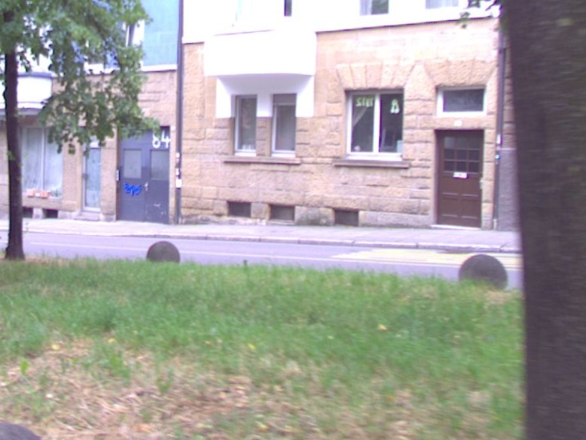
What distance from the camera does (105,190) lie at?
23679 mm

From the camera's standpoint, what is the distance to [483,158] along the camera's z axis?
18.5m

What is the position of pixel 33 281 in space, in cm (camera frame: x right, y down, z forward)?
(-284, 67, 850)

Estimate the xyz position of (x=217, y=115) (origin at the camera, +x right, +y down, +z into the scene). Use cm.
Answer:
(-204, -274, 2149)

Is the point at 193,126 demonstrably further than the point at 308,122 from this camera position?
Yes

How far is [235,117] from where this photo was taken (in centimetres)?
2154

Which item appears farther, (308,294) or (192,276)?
(192,276)

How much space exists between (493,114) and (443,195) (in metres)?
2.06

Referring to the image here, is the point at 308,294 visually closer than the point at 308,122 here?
Yes

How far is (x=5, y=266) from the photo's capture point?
9.85 m

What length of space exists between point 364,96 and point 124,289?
43.8 feet

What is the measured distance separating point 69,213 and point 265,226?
7222mm

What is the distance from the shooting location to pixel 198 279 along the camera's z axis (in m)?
7.90

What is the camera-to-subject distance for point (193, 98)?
21815 millimetres

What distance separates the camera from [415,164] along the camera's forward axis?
62.1ft

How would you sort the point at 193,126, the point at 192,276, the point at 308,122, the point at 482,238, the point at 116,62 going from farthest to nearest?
the point at 193,126 → the point at 308,122 → the point at 482,238 → the point at 116,62 → the point at 192,276

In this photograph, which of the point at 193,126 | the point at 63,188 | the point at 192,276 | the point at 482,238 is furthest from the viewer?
the point at 63,188

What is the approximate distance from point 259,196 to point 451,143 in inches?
190

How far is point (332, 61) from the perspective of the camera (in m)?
19.8

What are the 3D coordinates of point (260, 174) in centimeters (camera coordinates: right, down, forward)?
(-87, -116, 2097)

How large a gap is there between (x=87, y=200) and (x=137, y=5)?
14069mm

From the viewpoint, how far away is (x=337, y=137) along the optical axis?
19.7m

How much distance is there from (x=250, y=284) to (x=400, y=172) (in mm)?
12023
